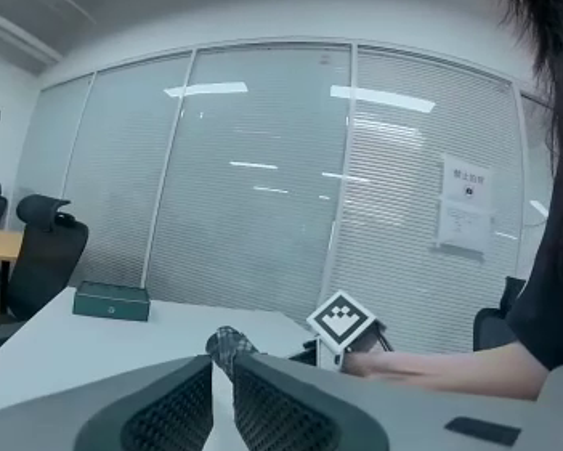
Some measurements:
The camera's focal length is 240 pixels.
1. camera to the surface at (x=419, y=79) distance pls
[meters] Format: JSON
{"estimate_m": 1.301}
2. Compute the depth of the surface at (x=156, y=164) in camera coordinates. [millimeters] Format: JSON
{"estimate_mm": 1415}
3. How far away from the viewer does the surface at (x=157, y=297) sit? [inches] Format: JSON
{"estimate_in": 52.0}
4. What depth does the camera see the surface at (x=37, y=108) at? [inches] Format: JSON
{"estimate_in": 65.1}
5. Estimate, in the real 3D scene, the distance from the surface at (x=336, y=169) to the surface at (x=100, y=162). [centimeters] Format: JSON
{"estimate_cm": 165.1}
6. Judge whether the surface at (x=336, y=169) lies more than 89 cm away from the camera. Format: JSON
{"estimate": true}
